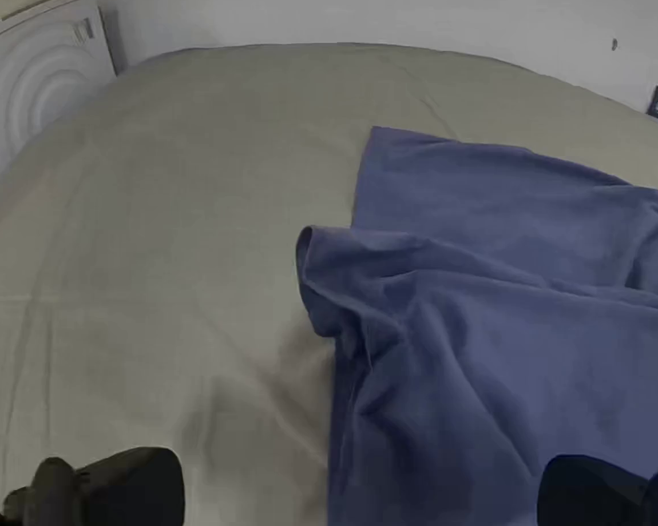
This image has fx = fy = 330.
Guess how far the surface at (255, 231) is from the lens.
22.5 centimetres
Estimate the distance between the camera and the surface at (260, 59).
62.4 centimetres
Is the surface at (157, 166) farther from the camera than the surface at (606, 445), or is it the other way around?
The surface at (157, 166)
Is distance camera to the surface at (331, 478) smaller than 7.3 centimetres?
No
